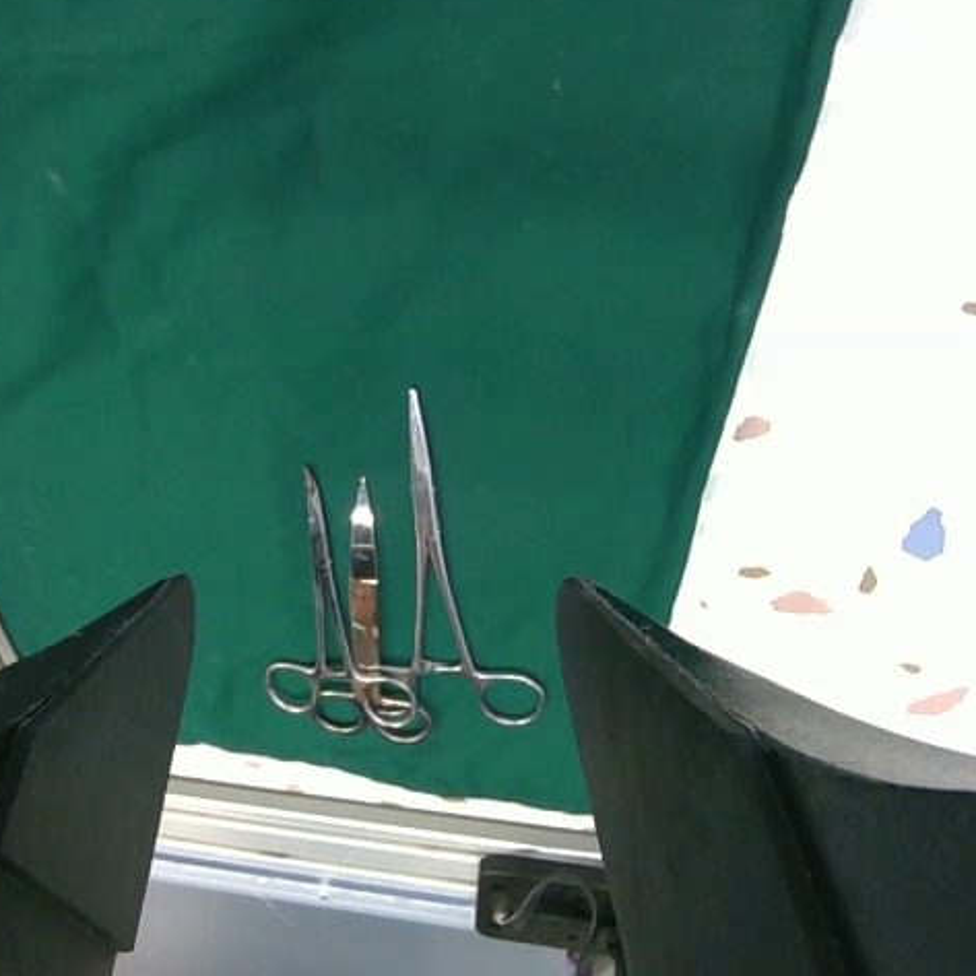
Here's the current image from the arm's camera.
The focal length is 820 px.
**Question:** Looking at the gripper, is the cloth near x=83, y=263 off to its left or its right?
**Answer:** Left

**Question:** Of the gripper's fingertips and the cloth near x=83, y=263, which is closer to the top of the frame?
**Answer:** The cloth near x=83, y=263

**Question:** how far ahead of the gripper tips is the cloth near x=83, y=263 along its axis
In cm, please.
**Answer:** Around 12.1 centimeters

